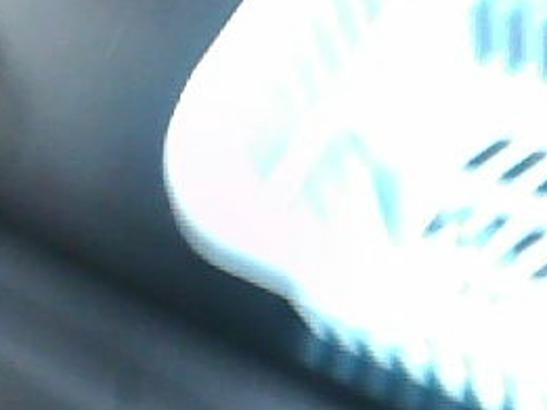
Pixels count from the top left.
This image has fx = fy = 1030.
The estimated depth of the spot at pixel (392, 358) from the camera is 0.456 m.
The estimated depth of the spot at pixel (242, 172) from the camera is 0.377 m.
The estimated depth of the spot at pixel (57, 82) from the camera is 0.629 m.
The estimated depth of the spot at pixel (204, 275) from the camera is 0.524 m.
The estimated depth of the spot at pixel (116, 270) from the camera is 0.540 m.
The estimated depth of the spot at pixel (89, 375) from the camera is 0.443 m.
